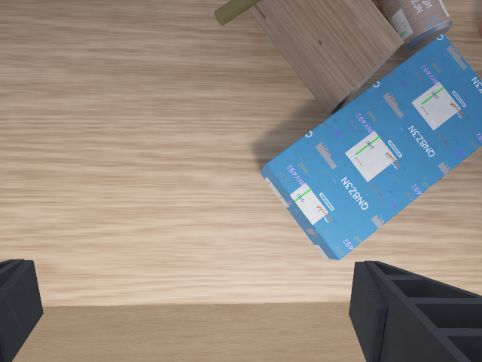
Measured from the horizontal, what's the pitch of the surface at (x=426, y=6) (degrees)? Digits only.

10

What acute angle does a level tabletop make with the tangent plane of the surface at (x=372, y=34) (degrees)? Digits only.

0

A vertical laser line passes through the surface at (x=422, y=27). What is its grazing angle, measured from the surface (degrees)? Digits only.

54

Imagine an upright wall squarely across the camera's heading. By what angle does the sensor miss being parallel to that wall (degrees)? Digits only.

81

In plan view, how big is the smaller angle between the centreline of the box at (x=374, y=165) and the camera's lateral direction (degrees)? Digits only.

37

